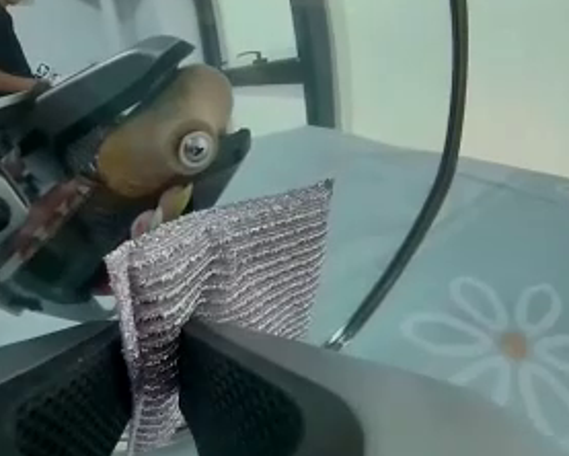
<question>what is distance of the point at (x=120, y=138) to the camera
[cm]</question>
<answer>11.2 cm</answer>
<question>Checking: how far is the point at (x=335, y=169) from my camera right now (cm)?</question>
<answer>55.1 cm</answer>
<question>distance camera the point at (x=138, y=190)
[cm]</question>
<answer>12.3 cm</answer>
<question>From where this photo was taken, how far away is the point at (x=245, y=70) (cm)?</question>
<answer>155.7 cm</answer>
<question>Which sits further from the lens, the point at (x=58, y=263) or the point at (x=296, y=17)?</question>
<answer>the point at (x=296, y=17)</answer>
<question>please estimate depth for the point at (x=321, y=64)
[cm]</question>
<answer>112.3 cm</answer>
